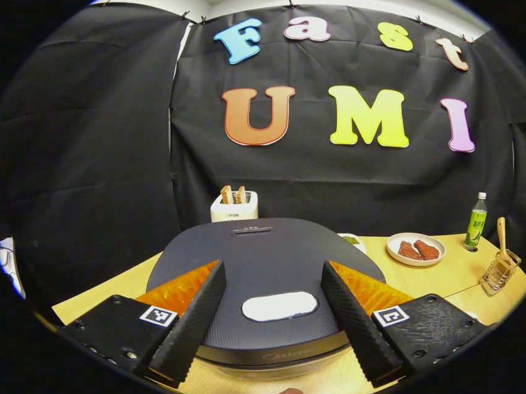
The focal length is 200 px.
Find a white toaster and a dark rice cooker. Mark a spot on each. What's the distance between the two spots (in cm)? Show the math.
White toaster: pixel (233, 207), depth ≈ 48.3 cm
Dark rice cooker: pixel (263, 259), depth ≈ 17.2 cm
Gap in the image plane ≈ 10.6 cm
Depth gap = 48.3 - 17.2 = 31.1 cm
Straight-line distance = √(gap in the image plane² + depth gap²) = √(10.6² + 31.1²) = 32.9 cm
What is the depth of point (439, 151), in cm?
65.3
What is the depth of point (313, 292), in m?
0.12
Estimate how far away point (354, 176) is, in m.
0.78
